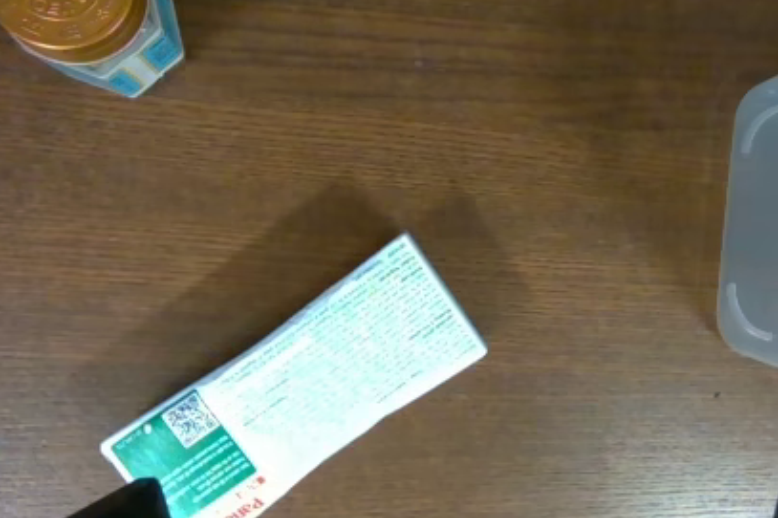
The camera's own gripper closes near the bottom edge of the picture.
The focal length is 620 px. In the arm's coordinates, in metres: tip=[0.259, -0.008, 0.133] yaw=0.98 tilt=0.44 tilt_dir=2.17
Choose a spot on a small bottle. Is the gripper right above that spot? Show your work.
Small bottle: pixel (79, 0)
Where the gripper would land: (414, 373)
Offset right in the picture ≈ -0.092 m
Offset up in the picture ≈ 0.106 m
Picture right, in the arm's axes = (cos(yaw), sin(yaw)) = (cos(0.98), sin(0.98)) = (0.557, 0.830)
Picture up, in the arm's axes = (-sin(yaw), cos(yaw)) = (-0.830, 0.557)
Move = offset right × picture right + offset up × picture up = -0.092 × (0.557, 0.830) + 0.106 × (-0.830, 0.557) = (-0.139, -0.017) m
Goal = tip + move = (0.259, -0.008) + (-0.139, -0.017) = (0.120, -0.025) m
Length of the move = √((-0.139)² + (-0.017)²) = 0.140 m
Lined up (within 0.02 m)? 0.140 ≥ 0.02, so no
